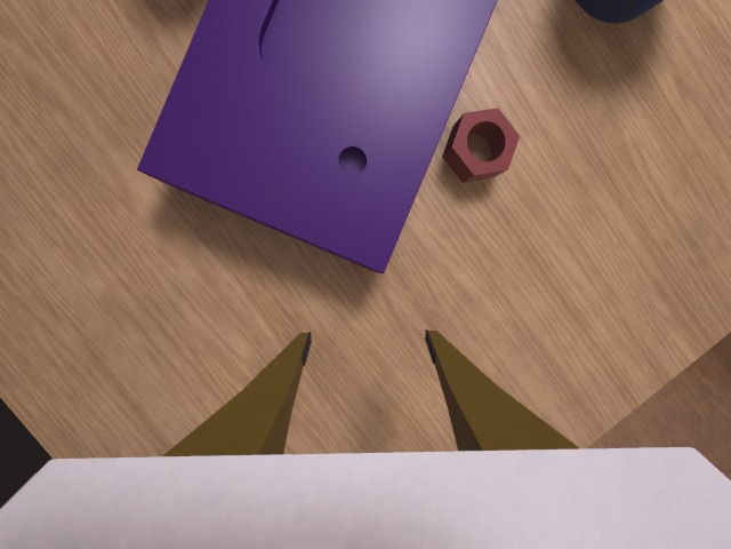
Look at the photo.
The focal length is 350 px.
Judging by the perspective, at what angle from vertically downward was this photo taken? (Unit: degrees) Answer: About 5°.
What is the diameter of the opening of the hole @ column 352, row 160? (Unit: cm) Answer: About 1.6 cm.
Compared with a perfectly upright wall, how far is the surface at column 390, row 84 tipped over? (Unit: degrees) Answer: About 90°.
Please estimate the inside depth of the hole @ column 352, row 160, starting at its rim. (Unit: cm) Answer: About 0.8 cm.
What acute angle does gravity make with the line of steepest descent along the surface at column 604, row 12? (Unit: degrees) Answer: About 7°.
